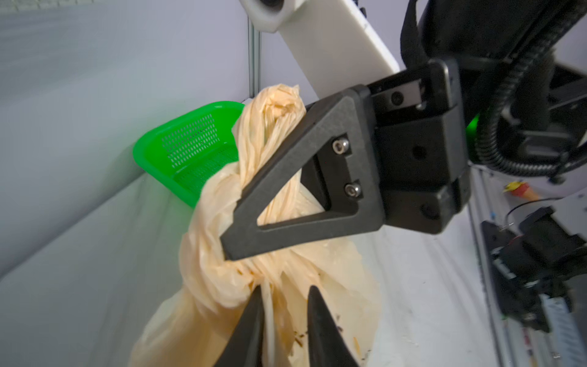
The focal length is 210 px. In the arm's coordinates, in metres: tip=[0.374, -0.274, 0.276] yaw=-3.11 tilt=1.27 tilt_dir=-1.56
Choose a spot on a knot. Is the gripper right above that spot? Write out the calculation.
Knot: pixel (203, 263)
Where the gripper would land: (286, 300)
Gap right in the picture ≈ -0.035 m
Gap up in the picture ≈ 0.006 m
Picture right, in the arm's axes = (cos(yaw), sin(yaw)) = (cos(-3.11), sin(-3.11)) = (-1.000, -0.032)
Picture up, in the arm's axes = (-sin(yaw), cos(yaw)) = (0.032, -1.000)
Move = gap right * picture right + gap up * picture up = -0.035 * (-1.000, -0.032) + 0.006 * (0.032, -1.000) = (0.035, -0.005) m
New position = tip + move = (0.374, -0.274) + (0.035, -0.005) = (0.409, -0.279) m
Distance to move = sqrt(0.035^2 + (-0.005)^2) = 0.035 m
Lined up (within 0.02 m)? 0.035 >= 0.02, so no
